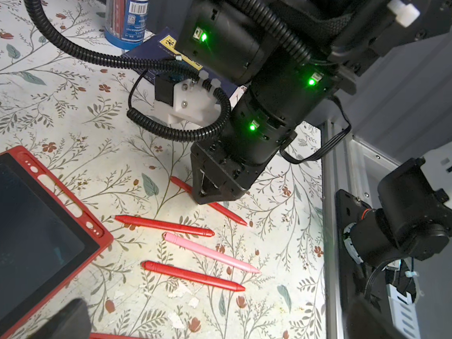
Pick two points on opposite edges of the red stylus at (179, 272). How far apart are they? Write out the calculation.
Physical size ≈ 11.4 cm
Opposite edges: (141, 263), (245, 289)
Size in pixels = √((245 − 141)² + (289 − 263)²) = 107 px
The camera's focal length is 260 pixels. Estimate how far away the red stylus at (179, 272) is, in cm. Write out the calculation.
Depth = focal length × physical size ÷ size in pixels = 260 × 11.4 ÷ 107 = 27.7 cm
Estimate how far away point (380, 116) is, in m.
0.581
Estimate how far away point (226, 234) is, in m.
0.324
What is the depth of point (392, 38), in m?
0.141
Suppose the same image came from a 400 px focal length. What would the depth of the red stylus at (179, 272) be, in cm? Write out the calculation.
Depth = focal length × physical size ÷ size in pixels = 400 × 11.4 ÷ 107 = 42.6 cm
